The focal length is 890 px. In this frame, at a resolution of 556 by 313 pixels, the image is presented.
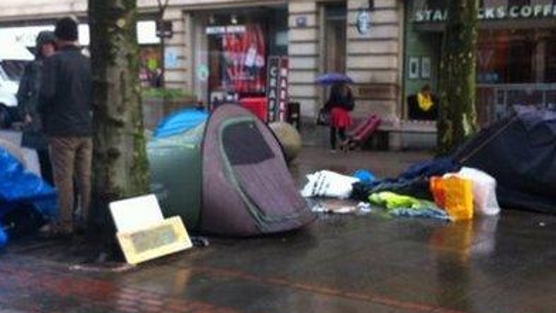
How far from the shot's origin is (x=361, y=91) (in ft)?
73.5

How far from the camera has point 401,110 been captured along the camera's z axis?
22257 mm

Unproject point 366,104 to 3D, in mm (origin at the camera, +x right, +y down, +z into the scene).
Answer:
(2207, -1302, 22367)

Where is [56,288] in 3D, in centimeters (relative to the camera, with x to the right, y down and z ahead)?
(-163, 97, 651)

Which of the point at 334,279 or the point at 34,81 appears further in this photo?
the point at 34,81

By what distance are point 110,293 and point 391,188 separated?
5.14 meters

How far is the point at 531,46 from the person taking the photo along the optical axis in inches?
801

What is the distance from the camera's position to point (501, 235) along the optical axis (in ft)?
28.7

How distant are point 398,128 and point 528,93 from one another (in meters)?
4.75

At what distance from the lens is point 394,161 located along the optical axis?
698 inches

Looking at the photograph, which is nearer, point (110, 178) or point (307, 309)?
point (307, 309)

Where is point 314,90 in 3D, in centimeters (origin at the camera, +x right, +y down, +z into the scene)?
(99, -177, 2384)

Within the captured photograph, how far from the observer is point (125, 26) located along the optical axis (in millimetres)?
7515

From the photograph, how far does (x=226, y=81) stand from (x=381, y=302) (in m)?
21.2

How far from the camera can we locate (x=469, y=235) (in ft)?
28.5

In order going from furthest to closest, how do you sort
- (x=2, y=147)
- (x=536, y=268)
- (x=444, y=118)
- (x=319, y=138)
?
(x=319, y=138)
(x=444, y=118)
(x=2, y=147)
(x=536, y=268)

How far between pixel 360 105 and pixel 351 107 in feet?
5.86

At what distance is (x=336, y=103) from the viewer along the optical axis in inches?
812

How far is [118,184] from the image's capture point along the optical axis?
24.8 feet

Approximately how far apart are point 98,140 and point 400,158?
38.2ft

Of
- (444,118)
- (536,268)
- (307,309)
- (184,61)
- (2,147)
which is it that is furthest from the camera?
(184,61)

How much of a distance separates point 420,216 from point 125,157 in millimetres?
3587

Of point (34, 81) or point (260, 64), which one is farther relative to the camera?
point (260, 64)
